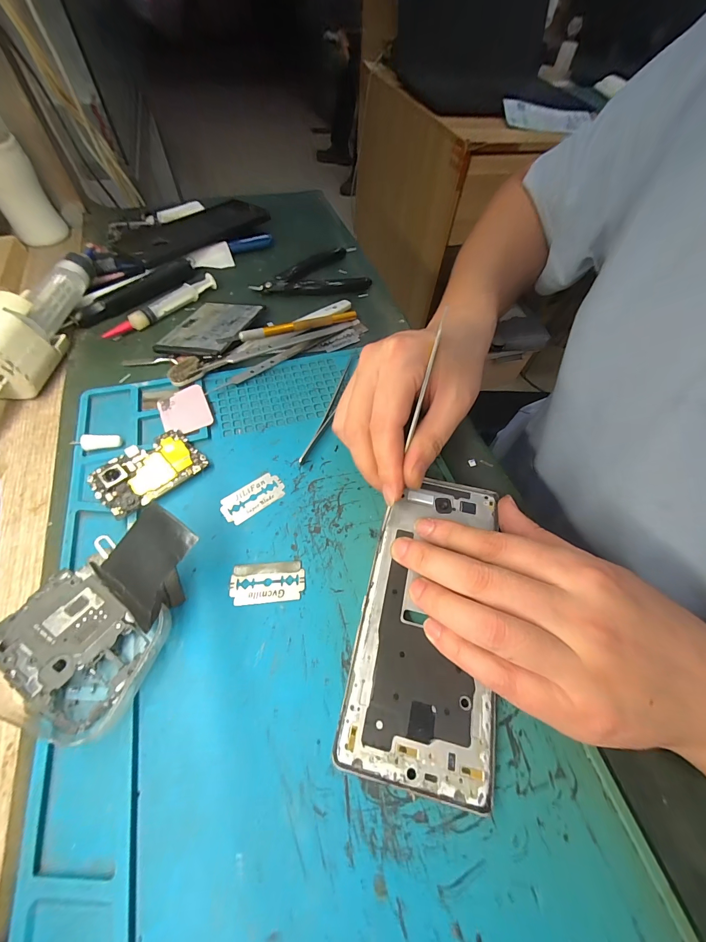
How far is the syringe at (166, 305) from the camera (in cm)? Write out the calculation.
Edges: (103, 338), (215, 279)
Physical size across the line of sight: about 11.8 cm
Apparent size = sqrt((215 - 103)^2 + (338 - 279)^2) = 127 px
Focal length: about 330 px
Distance = focal length * physical size / apparent size = 330 * 11.8 / 127 = 30.7 cm
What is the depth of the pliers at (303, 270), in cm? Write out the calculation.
Edges: (250, 288), (371, 284)
Physical size across the line of sight: about 13.2 cm
Apparent size = sqrt((371 - 250)^2 + (288 - 284)^2) = 121 px
Distance = focal length * physical size / apparent size = 330 * 13.2 / 121 = 36.0 cm
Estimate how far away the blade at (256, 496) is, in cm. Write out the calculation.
Edges: (223, 516), (281, 480)
Physical size across the line of sight: about 4.6 cm
Apparent size = sqrt((281 - 223)^2 + (516 - 480)^2) = 68 px
Distance = focal length * physical size / apparent size = 330 * 4.6 / 68 = 22.3 cm
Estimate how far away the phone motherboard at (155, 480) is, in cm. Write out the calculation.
Edges: (99, 501), (190, 442)
Physical size across the line of sight: about 7.3 cm
Apparent size = sqrt((190 - 99)^2 + (501 - 442)^2) = 108 px
Distance = focal length * physical size / apparent size = 330 * 7.3 / 108 = 22.3 cm
